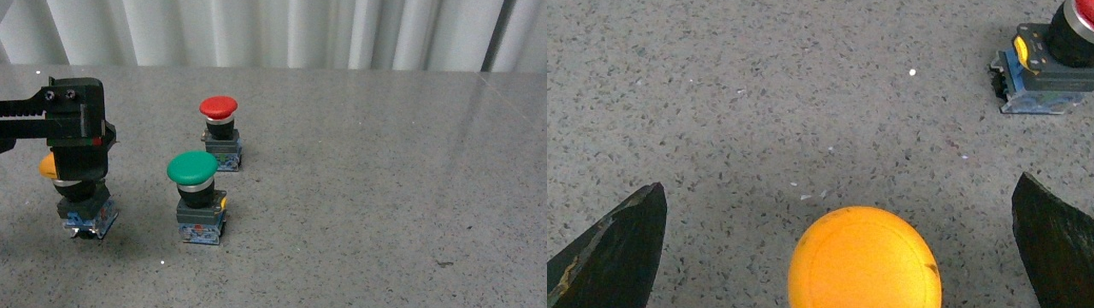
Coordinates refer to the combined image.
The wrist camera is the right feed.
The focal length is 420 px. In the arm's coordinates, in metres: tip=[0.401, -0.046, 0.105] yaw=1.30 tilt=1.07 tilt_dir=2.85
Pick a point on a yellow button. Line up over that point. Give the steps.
Yellow button: at (866, 278)
Where the gripper would land: (826, 202)
Error right in the picture ≈ 0.009 m
Error up in the picture ≈ -0.018 m
Picture right, in the arm's axes = (cos(yaw), sin(yaw)) = (cos(1.30), sin(1.30)) = (0.267, 0.964)
Picture up, in the arm's axes = (-sin(yaw), cos(yaw)) = (-0.964, 0.267)
Move = error right × picture right + error up × picture up = 0.009 × (0.267, 0.964) + (-0.018) × (-0.964, 0.267) = (0.020, 0.004) m
New position = tip + move = (0.401, -0.046) + (0.020, 0.004) = (0.421, -0.042) m
Length of the move = √(0.020² + 0.004²) = 0.02040 m
Already lined up (within 0.02 m)? 0.02040 ≥ 0.02, so no
